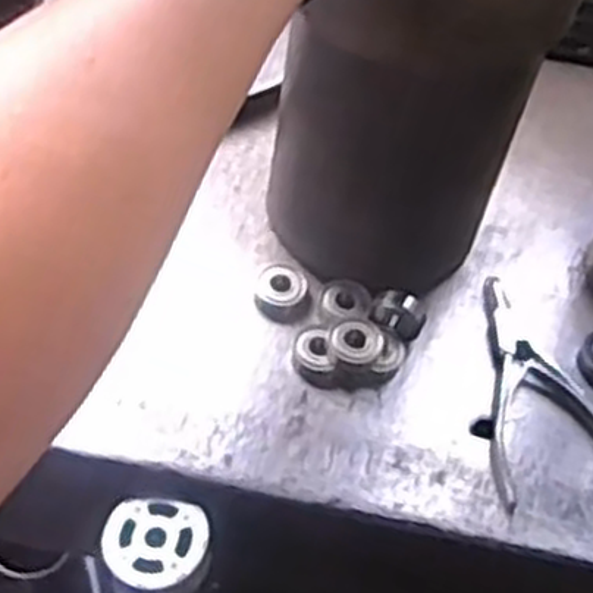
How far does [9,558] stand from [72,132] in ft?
2.235

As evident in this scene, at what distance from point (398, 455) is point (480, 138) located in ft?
0.564

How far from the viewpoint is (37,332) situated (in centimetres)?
26.5

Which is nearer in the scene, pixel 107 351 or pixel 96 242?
pixel 96 242

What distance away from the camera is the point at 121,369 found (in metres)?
0.592

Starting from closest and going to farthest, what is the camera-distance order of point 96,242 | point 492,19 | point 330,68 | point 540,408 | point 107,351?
point 96,242 → point 107,351 → point 492,19 → point 330,68 → point 540,408

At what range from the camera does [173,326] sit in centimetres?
61.8

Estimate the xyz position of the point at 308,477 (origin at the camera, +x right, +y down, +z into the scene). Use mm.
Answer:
(6, 93, 562)

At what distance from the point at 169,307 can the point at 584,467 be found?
245 mm

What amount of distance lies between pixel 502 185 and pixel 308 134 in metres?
0.170

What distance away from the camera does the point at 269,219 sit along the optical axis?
0.663 m

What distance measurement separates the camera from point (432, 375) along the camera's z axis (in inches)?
24.16

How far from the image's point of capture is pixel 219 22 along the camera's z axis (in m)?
0.334

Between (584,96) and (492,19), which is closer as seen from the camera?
(492,19)

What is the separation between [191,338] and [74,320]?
0.338m

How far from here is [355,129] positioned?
0.553 metres

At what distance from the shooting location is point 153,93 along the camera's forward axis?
30.6cm

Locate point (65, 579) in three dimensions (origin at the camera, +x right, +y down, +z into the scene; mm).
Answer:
(-193, 235, 913)

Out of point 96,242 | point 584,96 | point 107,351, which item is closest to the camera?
point 96,242

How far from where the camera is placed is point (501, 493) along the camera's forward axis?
0.573 m

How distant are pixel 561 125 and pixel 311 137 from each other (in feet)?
0.767

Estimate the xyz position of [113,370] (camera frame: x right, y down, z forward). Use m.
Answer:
(-0.100, 0.040, 0.588)

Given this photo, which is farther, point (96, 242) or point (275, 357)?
point (275, 357)
